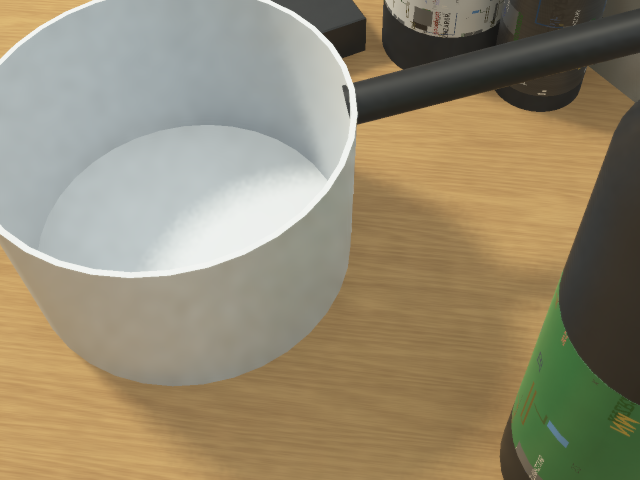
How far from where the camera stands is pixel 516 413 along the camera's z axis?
0.41 metres

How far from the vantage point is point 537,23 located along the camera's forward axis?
0.54 meters

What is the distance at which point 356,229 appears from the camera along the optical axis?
541mm

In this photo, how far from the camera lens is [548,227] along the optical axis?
53.8 cm

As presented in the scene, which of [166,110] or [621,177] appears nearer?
[621,177]

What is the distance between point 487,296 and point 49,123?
0.916ft

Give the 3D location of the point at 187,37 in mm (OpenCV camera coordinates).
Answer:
(-80, -122, 529)

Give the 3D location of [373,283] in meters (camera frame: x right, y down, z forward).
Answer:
(0.032, 0.026, 0.518)

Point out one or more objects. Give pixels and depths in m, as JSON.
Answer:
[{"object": "pot", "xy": [208, 171], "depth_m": 0.566}]

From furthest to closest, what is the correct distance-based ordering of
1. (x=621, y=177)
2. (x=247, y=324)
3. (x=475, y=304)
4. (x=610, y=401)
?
(x=475, y=304) > (x=247, y=324) > (x=610, y=401) > (x=621, y=177)

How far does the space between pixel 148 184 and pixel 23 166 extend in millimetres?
81

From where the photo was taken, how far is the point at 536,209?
54.6 cm

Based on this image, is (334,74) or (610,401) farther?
(334,74)

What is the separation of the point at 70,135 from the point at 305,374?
21.1 centimetres

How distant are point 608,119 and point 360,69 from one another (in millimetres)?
173

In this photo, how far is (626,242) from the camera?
0.26 m

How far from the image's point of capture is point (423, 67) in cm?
44.9

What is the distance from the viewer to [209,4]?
0.51m
